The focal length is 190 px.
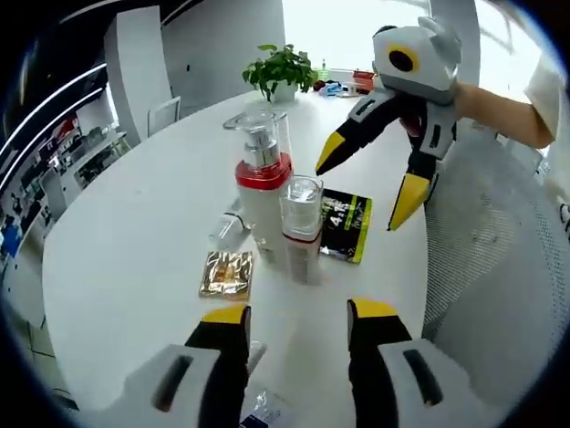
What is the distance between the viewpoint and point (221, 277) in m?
0.216

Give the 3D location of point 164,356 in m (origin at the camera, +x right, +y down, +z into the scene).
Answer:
(-0.047, 0.055, 0.048)

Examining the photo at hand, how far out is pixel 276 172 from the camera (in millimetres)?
135

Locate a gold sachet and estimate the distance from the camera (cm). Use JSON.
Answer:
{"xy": [227, 273], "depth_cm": 22.0}

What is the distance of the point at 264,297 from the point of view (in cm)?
19.7

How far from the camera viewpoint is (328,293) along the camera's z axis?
192 mm

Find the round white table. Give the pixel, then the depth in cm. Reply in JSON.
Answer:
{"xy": [131, 242], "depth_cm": 27.1}

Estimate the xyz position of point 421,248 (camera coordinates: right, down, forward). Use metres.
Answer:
(0.186, 0.047, 0.212)

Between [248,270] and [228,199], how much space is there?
14.8 cm

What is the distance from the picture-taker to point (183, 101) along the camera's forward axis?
2698mm

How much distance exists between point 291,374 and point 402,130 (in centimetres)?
71.5

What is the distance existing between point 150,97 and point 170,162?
2.423 metres

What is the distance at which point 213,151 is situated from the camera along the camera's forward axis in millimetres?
482

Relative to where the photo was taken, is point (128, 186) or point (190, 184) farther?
point (128, 186)

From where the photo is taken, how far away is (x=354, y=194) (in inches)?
11.45

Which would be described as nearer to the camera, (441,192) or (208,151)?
(441,192)

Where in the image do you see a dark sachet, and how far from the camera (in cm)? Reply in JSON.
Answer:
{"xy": [346, 224], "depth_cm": 25.4}

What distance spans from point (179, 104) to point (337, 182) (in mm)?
1386

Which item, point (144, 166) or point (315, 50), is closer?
point (144, 166)

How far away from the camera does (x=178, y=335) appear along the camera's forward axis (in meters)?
0.162
